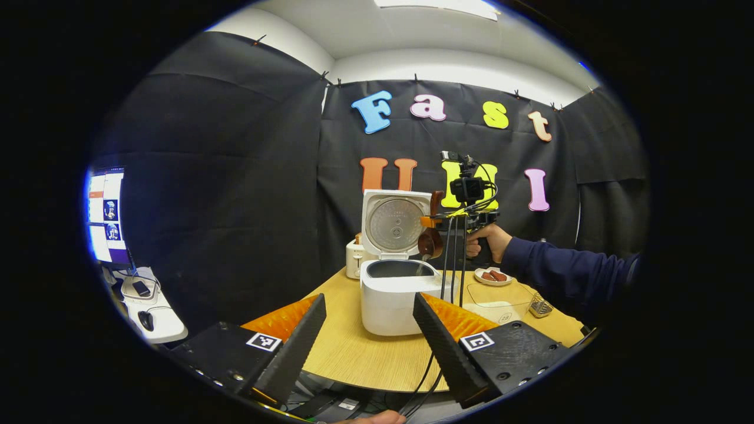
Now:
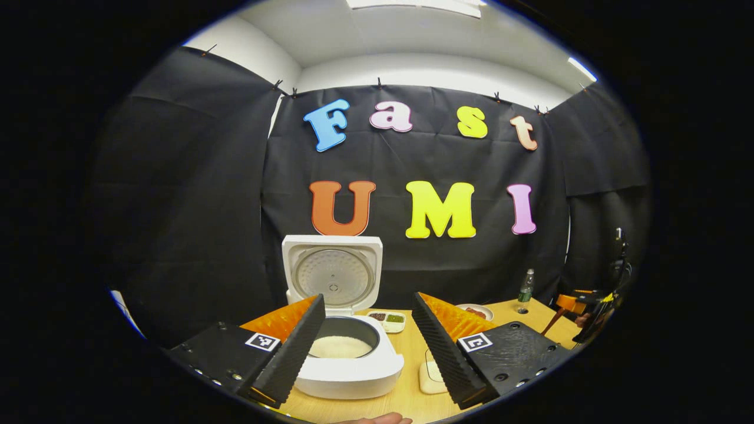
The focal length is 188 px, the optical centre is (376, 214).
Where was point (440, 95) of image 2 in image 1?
[468, 90]
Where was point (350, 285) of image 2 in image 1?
[409, 230]
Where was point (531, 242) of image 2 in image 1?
[545, 219]
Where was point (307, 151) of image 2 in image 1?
[356, 133]
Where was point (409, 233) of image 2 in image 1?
[443, 203]
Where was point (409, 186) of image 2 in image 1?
[444, 164]
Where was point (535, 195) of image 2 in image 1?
[548, 179]
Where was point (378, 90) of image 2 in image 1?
[415, 84]
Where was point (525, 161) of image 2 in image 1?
[540, 150]
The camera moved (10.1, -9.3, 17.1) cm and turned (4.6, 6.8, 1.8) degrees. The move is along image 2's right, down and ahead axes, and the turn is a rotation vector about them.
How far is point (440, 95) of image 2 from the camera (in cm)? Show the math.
Match in image 1: (468, 90)
Lens distortion: too large to triangulate
Estimated depth ≈ 81.0 cm
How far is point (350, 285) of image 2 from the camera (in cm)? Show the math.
Match in image 1: (409, 230)
Lens distortion: too large to triangulate
Estimated depth ≈ 43.2 cm
